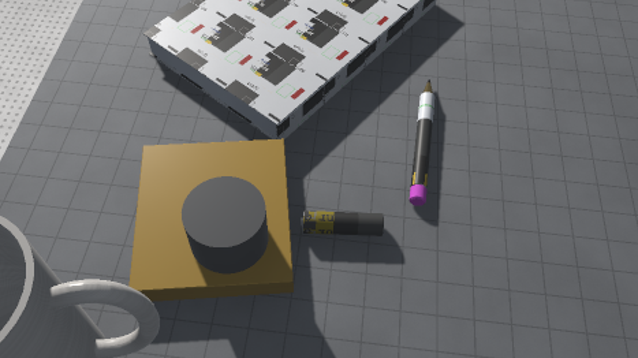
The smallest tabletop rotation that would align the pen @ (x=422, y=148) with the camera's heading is 8°.
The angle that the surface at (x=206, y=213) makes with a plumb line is 90°.
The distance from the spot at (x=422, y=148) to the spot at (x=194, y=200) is 6.3 in.
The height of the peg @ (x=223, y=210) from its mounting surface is 1.3 in.
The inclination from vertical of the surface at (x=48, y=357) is 0°.
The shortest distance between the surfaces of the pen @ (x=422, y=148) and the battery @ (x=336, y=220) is 0.9 in.
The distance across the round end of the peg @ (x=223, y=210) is 1.8 in.
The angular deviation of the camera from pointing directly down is 35°.
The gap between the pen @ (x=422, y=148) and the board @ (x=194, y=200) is 3.1 in.
